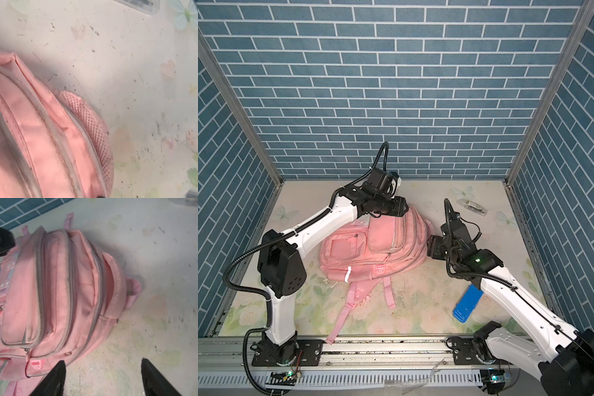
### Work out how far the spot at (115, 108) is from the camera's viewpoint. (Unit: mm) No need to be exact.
361 mm

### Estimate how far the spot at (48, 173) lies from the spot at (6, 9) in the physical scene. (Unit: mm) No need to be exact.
228 mm

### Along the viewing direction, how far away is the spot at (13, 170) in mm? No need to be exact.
141 mm

